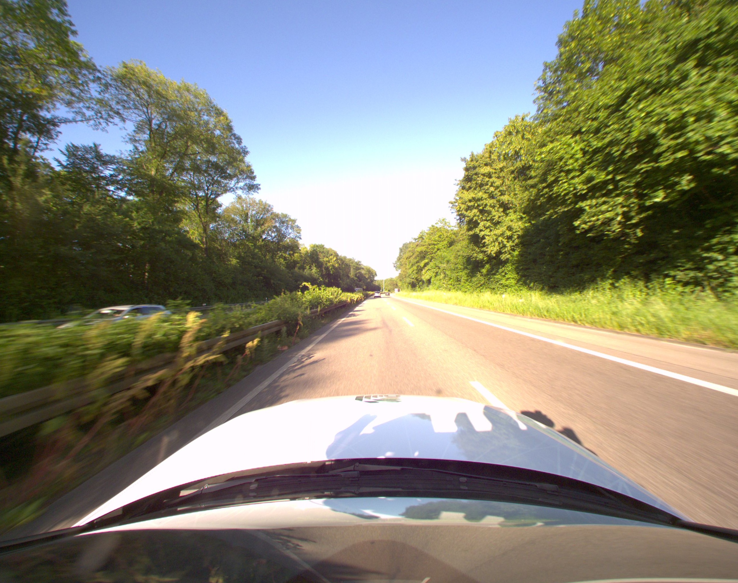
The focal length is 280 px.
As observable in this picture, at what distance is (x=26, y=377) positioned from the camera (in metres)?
2.33

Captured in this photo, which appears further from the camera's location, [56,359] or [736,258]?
[736,258]

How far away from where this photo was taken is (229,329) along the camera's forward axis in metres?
4.87

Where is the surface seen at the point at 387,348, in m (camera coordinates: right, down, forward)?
(0.36, 1.58, 7.58)

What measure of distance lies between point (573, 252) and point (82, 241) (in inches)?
1192

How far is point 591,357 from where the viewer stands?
611cm

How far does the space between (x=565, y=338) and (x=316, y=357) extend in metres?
7.51

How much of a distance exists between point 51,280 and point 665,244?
31.1m

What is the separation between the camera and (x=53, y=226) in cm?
1588

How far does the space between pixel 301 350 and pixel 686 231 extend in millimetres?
14537

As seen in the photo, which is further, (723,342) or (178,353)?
(723,342)

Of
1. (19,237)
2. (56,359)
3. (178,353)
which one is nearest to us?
(56,359)

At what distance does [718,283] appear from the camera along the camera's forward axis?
9931mm

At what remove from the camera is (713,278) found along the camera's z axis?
9.97 m

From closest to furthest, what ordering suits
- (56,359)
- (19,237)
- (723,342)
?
(56,359)
(723,342)
(19,237)

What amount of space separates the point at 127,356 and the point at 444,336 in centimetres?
801

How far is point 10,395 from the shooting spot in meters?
2.21

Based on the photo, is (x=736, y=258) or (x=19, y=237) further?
(x=19, y=237)

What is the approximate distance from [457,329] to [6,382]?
10627mm

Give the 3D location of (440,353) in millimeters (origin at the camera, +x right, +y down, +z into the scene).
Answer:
(1602, 1528, 6698)

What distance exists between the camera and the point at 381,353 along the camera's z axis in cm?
681

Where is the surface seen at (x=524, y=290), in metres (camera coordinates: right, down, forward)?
(12.06, 0.08, 22.11)

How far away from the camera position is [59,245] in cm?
1653
